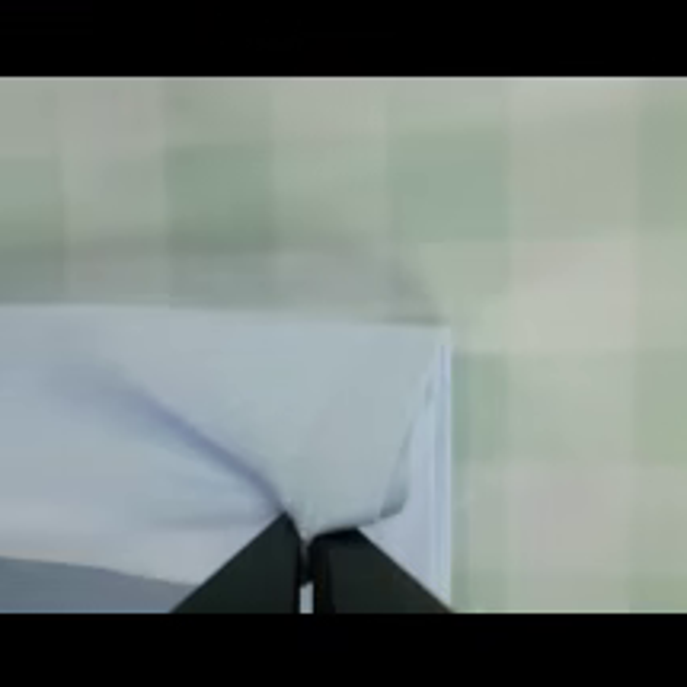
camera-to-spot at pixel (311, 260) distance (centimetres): 26
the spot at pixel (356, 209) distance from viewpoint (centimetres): 26
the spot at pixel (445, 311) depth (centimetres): 25
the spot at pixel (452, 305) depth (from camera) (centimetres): 25
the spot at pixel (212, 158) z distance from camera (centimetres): 26
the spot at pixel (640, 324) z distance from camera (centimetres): 25
